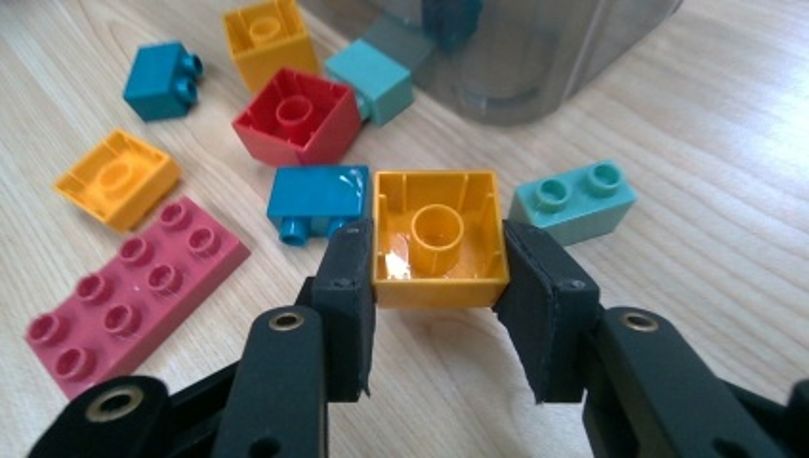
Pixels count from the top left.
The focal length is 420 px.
- the blue block @ x=315, y=199 camera depth: 5.2 inches
- farther from viewpoint the wooden table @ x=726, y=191 vs the dark teal block @ x=161, y=79: the dark teal block
- the blue block @ x=315, y=199 grasp width: 1.2 inches
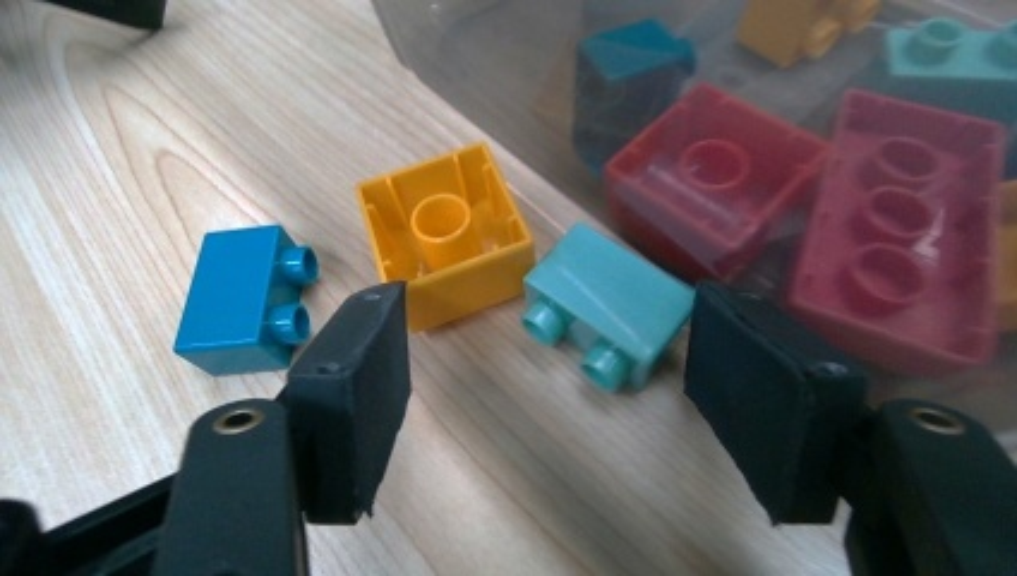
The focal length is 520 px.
- the teal block @ x=608, y=308 camera depth: 4.1 inches
- the teal block @ x=608, y=308 grasp width: 1.2 inches
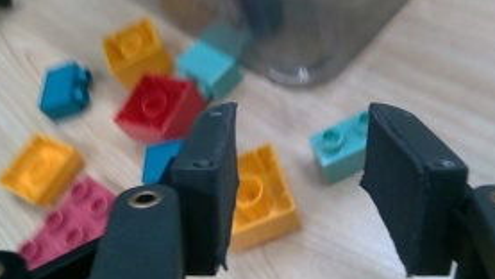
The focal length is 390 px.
- the teal brick @ x=338, y=143 camera depth: 6.0 inches
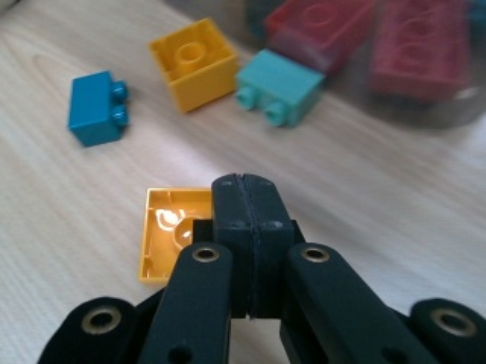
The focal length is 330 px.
- the hollow-side-up orange brick @ x=160, y=231 camera depth: 4.2 inches
